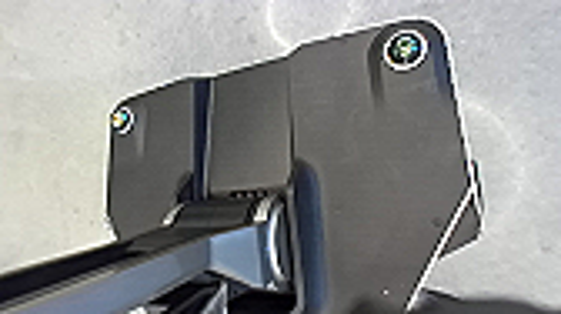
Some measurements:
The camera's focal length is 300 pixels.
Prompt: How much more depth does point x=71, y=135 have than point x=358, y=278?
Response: Point x=71, y=135 sits deeper in the scene than point x=358, y=278, by 70.5 centimetres.

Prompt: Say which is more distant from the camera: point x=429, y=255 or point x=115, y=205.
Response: Seen from the camera, of point x=429, y=255 and point x=115, y=205 the further one is point x=115, y=205.

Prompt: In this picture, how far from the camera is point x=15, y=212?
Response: From where the picture was taken, point x=15, y=212 is about 122.6 centimetres away.

